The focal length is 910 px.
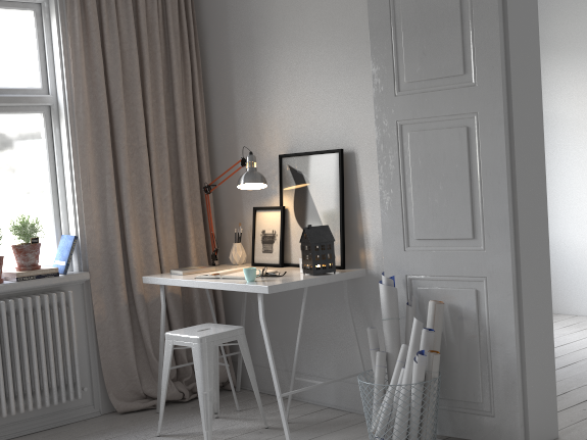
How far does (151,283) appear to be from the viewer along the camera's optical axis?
16.1ft

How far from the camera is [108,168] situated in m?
5.02

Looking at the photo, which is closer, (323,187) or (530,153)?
(530,153)

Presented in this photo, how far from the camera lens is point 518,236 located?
3908 millimetres

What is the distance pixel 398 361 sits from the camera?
13.3 ft

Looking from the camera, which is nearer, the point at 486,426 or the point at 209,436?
the point at 486,426

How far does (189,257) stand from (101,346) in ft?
2.36

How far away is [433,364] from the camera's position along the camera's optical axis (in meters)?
3.92

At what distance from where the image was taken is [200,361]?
436 cm

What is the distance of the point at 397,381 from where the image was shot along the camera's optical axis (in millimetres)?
4023

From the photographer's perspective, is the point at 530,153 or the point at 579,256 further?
the point at 579,256

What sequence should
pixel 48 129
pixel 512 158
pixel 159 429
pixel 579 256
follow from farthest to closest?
pixel 579 256
pixel 48 129
pixel 159 429
pixel 512 158

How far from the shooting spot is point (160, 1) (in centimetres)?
531

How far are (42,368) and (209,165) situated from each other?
1593mm

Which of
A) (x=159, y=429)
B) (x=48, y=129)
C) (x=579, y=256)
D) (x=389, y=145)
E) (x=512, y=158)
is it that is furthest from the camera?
(x=579, y=256)

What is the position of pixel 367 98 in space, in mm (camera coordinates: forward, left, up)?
(4515, -365, 602)

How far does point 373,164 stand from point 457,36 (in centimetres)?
83

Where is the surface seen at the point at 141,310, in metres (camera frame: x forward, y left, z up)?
(5.08, 0.85, -0.51)

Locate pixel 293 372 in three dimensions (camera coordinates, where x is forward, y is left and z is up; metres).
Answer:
(4.58, 0.00, -0.77)

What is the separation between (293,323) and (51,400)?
138 cm

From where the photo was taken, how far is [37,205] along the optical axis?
501 centimetres

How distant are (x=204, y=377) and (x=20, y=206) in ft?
4.84

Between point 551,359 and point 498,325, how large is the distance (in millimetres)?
342
